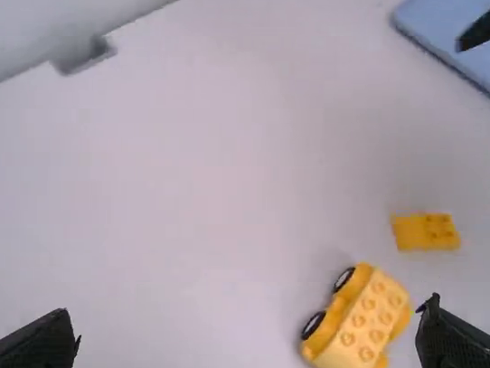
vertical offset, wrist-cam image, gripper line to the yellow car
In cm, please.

Down by 12.5 cm.

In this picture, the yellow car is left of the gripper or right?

Right.

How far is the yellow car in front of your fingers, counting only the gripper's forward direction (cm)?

Around 10.9 cm.

